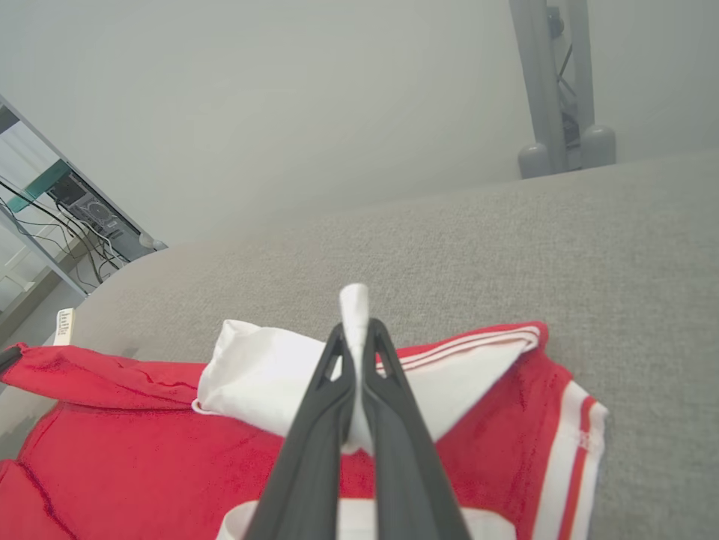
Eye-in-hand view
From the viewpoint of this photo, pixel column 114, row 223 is 149.3 centimeters away.
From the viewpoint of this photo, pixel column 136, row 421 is 26.2 centimeters away.
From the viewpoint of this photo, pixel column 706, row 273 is 15.7 centimeters away.
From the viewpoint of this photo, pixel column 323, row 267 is 30.5 centimeters away.
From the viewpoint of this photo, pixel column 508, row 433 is 14.3 centimeters away.
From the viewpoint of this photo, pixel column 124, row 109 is 72.4 centimeters away.
